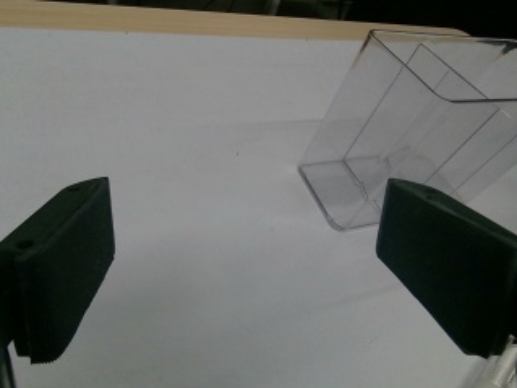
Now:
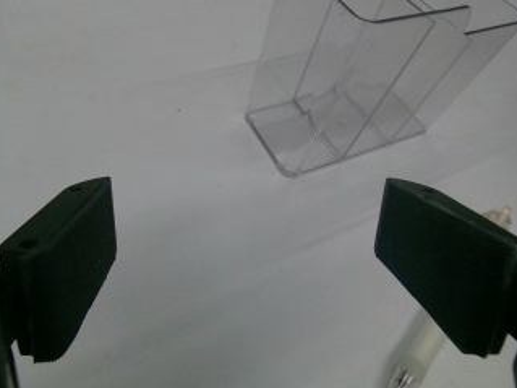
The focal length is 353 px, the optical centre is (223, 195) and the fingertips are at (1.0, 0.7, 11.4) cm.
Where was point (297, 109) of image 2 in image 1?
[346, 169]
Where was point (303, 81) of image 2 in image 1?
[355, 144]
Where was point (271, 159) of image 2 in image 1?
[321, 211]
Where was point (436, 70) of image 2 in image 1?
[489, 151]
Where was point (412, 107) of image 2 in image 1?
[455, 185]
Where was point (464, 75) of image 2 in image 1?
[508, 160]
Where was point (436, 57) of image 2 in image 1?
[492, 139]
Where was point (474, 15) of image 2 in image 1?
out of view
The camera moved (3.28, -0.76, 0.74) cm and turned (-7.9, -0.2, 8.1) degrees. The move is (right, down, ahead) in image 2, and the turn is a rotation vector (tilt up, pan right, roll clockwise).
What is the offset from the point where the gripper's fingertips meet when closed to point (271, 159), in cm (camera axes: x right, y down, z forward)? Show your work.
Same point in image 1: (321, 211)
Lens distortion: small
Corrected for the turn = (321, 211) rotated by (7.9, 0.2, -8.1) degrees = (321, 148)
Parallax in x = 321 - 271 = 50 px
Pixels from centre = 321 - 223 = 98 px
Depth = (focal length × move right - pixels from centre × move ahead) / parallax = (353 × 3.28 - 98 × 0.74) / 50 = (1157.84 - 72.52) / 50 = 1085.32 / 50 = 21.7 cm
Right of the camera = (x - centre x) × depth / focal length = (271 - 223) × 21.7 / 353 = 3.0 cm
Down from the camera = (y - centre y) × depth / focal length = (159 - 195) × 21.7 / 353 = -2.2 cm
From the fingertips = (right, down, depth) - fingertips = (3.0, -2.2, 21.7) - (1.0, 0.7, 11.4) = (2.0, -2.9, 10.3) cm
Between the fingers? no
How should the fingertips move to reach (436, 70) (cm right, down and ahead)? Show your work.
Same point in image 1: (489, 151)
Lens distortion: small
Corrected for the turn = (489, 151) rotated by (7.9, 0.2, -8.1) degrees = (488, 61)
Parallax in x = 488 - 436 = 52 px
Pixels from centre = 488 - 223 = 265 px
Depth = (focal length × move right - pixels from centre × move ahead) / parallax = (353 × 3.28 - 265 × 0.74) / 52 = (1157.84 - 196.1) / 52 = 961.74 / 52 = 18.5 cm
Right of the camera = (x - centre x) × depth / focal length = (436 - 223) × 18.5 / 353 = 11.2 cm
Down from the camera = (y - centre y) × depth / focal length = (70 - 195) × 18.5 / 353 = -6.6 cm
From the fingertips = (right, down, depth) - fingertips = (11.2, -6.6, 18.5) - (1.0, 0.7, 11.4) = (10.2, -7.3, 7.1) cm
Between the fingers? no
